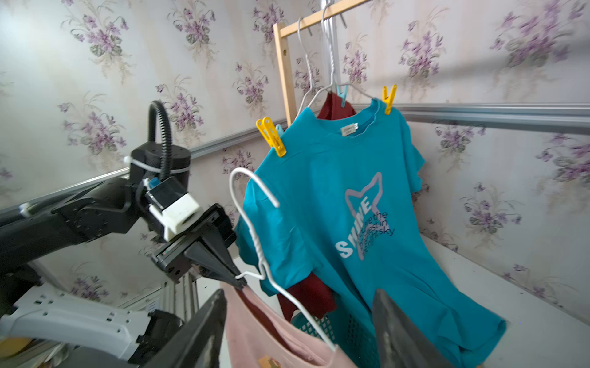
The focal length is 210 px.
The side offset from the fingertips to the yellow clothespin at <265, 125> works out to 4.4 centimeters left.
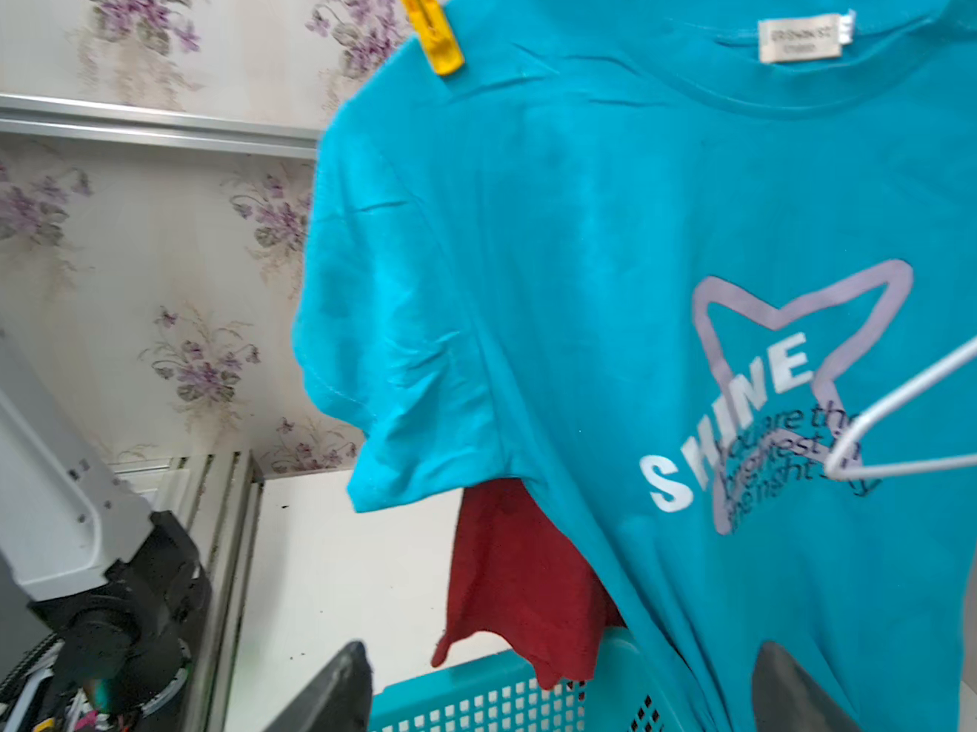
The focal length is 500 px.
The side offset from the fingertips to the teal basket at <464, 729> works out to 6.9 centimeters left.
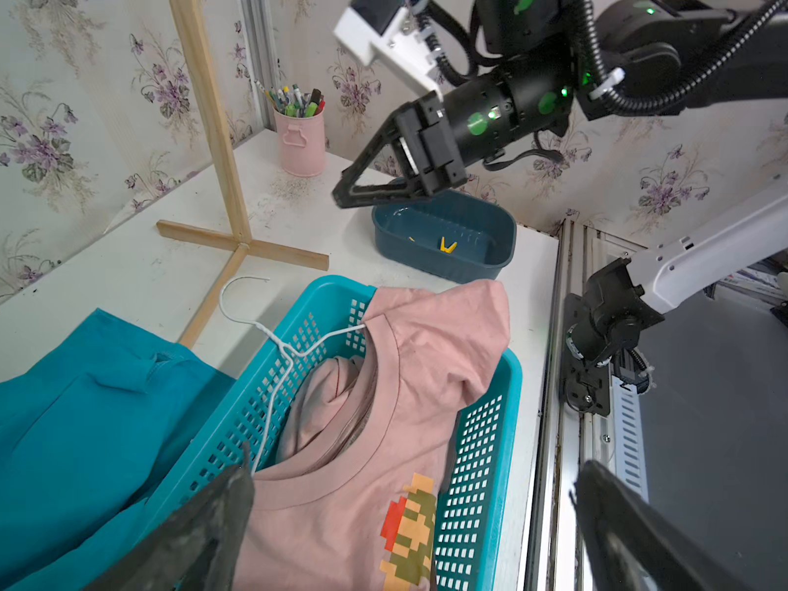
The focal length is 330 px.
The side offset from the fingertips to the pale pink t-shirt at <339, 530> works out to 6.7 centimeters left.
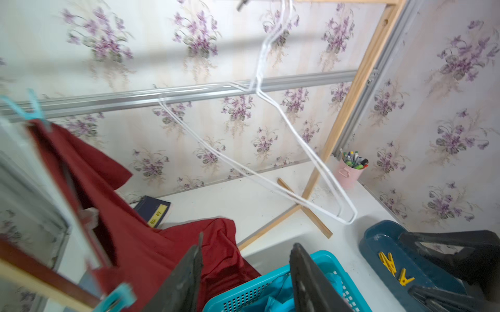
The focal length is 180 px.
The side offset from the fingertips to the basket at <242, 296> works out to 1.1 centimeters left.
